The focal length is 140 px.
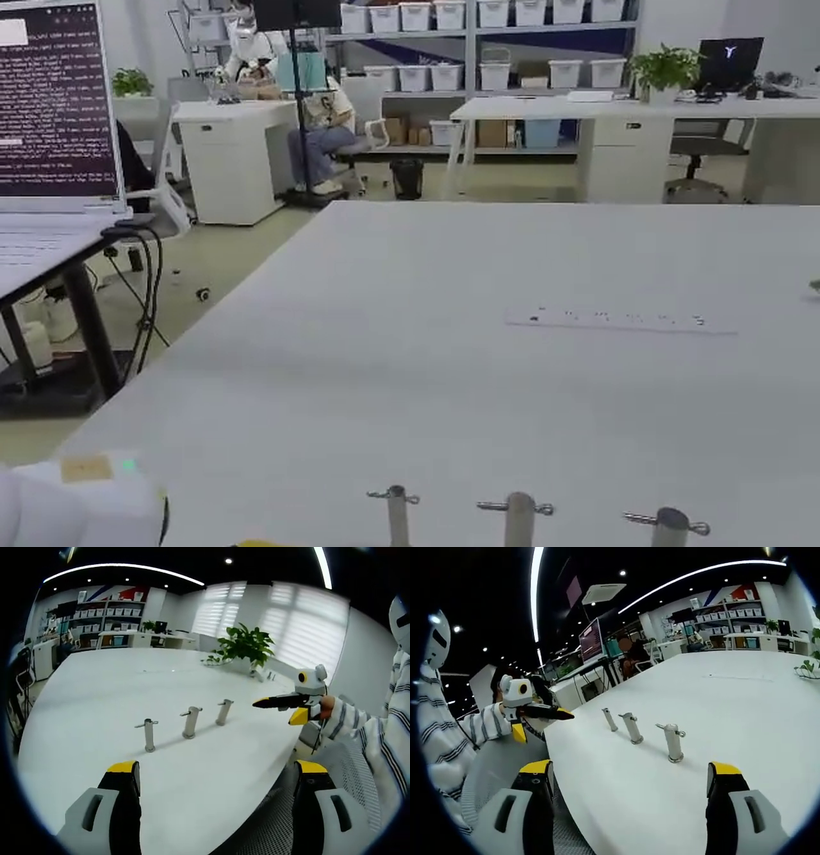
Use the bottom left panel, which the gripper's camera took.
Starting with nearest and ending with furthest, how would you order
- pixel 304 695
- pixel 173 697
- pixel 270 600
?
pixel 304 695
pixel 173 697
pixel 270 600

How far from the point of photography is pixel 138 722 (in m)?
0.26

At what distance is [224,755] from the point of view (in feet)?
0.84

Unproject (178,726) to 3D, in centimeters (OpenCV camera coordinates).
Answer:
(-7.7, 5.0, 29.0)

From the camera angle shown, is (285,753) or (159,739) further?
(285,753)

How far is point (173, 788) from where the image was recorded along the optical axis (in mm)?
166

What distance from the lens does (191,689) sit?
47.8cm

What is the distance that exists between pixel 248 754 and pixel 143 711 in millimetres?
263

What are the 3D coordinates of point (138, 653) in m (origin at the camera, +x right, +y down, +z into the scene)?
(-0.493, -0.329, 0.747)

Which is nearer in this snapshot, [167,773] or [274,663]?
[167,773]

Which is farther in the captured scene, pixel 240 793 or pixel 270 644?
pixel 270 644

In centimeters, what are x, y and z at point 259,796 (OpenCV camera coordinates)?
(7.7, 15.7, 18.4)

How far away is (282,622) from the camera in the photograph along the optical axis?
2.02m

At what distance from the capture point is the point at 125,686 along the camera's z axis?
362 mm

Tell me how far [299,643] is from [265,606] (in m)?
1.11

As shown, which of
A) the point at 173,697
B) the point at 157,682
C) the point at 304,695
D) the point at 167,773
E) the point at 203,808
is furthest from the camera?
the point at 157,682

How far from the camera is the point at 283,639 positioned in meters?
2.09

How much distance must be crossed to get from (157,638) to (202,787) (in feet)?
13.89

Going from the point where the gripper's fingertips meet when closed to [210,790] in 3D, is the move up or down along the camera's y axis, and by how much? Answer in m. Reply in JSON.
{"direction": "down", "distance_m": 0.074}

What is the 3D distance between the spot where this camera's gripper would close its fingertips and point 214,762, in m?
0.13

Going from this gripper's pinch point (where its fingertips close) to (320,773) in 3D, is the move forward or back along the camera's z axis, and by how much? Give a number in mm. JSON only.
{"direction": "back", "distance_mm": 46}

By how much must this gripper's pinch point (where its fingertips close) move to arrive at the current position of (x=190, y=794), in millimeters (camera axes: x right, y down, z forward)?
(-38, 73, 50)

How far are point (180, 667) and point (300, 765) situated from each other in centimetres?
68.5

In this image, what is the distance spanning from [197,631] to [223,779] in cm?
429.7

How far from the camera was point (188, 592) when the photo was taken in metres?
3.87

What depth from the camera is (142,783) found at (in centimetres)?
15.4

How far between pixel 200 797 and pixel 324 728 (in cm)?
31.4
